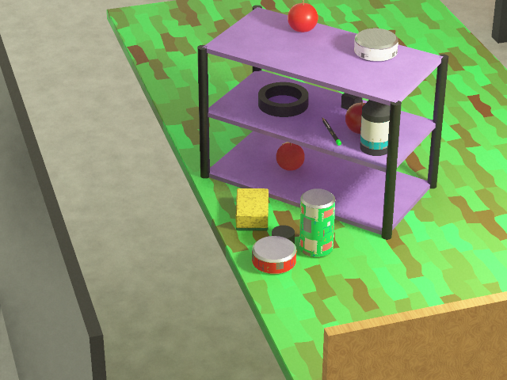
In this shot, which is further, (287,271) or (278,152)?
(278,152)

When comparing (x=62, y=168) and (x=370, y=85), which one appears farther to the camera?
(x=62, y=168)

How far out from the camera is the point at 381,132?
102.28 inches

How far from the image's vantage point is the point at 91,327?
6.288ft

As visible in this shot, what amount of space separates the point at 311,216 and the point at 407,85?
307 millimetres

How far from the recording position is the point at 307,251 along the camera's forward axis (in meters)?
2.61

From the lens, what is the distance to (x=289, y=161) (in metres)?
2.82

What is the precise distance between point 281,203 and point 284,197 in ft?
0.05

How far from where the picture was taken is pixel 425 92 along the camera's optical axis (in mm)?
3158

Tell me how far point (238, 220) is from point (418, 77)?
0.45 m

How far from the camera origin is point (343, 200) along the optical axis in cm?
276.2

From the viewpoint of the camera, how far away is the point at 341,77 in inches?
101.70

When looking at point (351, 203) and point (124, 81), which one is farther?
point (124, 81)

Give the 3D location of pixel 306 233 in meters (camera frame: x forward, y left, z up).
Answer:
(2.588, -0.101, -0.083)

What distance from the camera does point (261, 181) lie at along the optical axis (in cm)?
282.0

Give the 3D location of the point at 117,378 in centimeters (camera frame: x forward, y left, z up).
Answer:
(359.9, 36.2, -50.3)

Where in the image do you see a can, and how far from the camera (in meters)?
(317, 222), 2.564 meters

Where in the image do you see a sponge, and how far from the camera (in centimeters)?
[252, 209], 268.6 centimeters

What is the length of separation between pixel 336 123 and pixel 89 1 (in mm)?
2970
